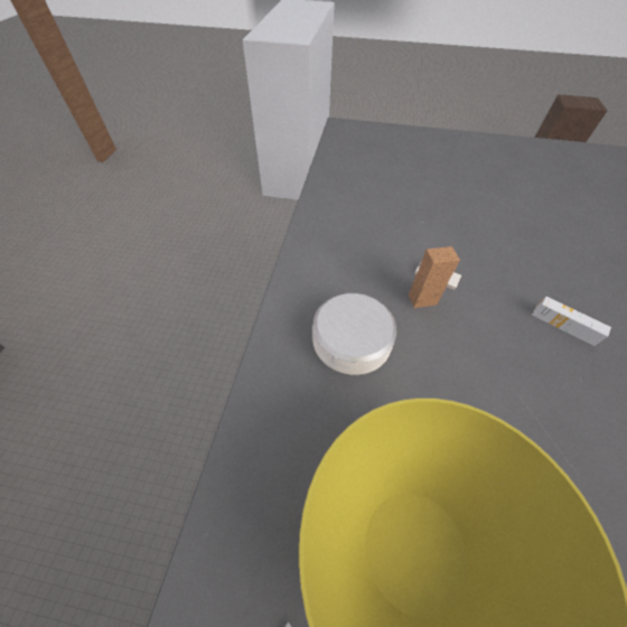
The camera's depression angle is 54 degrees.
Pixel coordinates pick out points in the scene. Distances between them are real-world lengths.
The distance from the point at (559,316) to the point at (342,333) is 9.7 in.
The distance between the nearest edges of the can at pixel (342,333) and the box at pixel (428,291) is 1.8 in.
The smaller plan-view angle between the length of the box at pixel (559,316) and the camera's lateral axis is 39 degrees.
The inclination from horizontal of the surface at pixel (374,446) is 62 degrees.
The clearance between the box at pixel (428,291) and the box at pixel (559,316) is 4.3 in.
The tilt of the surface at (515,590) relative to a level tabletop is 56 degrees.
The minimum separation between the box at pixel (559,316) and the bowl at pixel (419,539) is 8.2 in.
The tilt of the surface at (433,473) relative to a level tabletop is 53 degrees.
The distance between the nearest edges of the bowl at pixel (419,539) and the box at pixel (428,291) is 5.9 in.
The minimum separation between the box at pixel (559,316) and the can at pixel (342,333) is 6.8 in.
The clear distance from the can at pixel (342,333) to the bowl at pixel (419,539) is 3.0 in.
